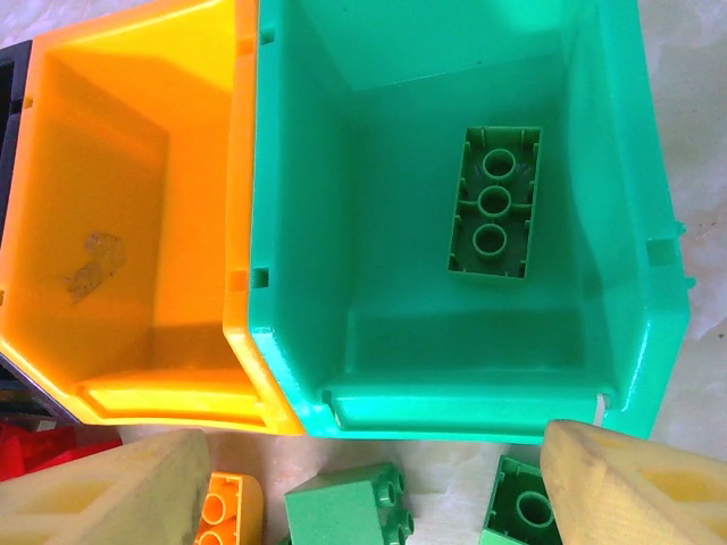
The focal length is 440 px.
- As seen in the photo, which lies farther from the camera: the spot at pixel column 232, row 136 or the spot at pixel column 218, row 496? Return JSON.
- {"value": "spot at pixel column 218, row 496"}
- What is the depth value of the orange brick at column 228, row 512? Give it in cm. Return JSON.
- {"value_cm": 19.7}
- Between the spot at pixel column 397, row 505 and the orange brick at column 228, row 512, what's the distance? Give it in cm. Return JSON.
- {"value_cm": 7.6}
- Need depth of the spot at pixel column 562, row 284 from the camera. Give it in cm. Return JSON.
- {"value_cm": 18.6}
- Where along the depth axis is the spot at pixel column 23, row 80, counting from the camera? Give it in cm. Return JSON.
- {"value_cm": 20.3}
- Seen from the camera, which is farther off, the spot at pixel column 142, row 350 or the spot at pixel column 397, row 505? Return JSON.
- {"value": "spot at pixel column 142, row 350"}
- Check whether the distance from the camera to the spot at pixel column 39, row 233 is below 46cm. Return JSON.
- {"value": true}
